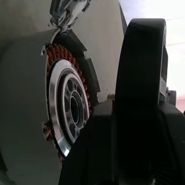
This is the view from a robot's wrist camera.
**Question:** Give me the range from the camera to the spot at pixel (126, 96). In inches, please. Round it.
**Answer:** From the lens, the spot at pixel (126, 96) is about 3 in away.

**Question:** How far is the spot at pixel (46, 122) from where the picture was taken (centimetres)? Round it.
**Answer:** The spot at pixel (46, 122) sits 10 cm from the camera.

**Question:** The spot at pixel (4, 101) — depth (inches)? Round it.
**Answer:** From the lens, the spot at pixel (4, 101) is about 4 in away.

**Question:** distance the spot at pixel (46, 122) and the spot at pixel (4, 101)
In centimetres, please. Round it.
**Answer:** Measured point to point, the spot at pixel (46, 122) and the spot at pixel (4, 101) are 2 cm apart.

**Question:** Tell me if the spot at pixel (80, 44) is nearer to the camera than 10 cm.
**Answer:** No

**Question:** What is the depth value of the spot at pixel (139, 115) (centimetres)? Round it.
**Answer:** The depth of the spot at pixel (139, 115) is 8 cm.

